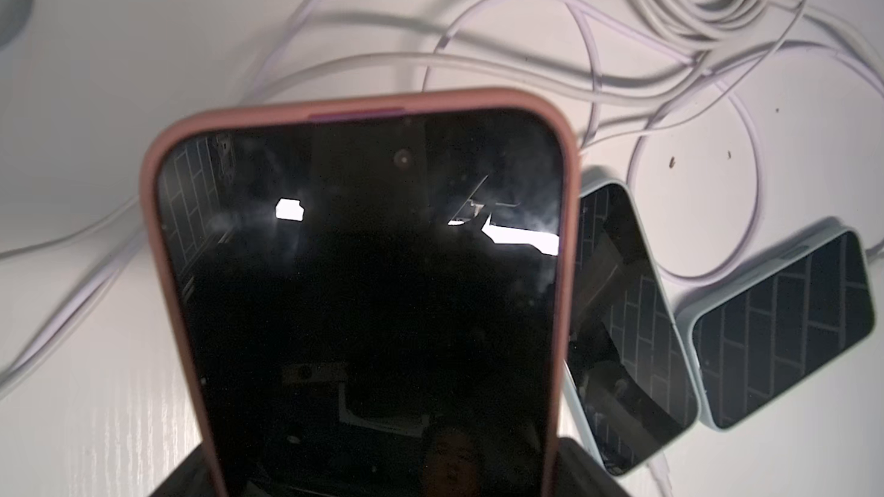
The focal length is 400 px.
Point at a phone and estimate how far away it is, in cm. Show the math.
Pixel: (364, 231)
Endpoints: (171, 323), (568, 319)
Span in the image = sqrt((568 - 171)**2 + (323 - 319)**2) = 397 px
Actual span ~ 7.3 cm
Depth = focal length * actual span / span in the image = 400 * 7.3 / 397 = 7.4 cm
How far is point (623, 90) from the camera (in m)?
0.23
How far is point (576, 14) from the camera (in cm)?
22.5
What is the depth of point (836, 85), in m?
0.27
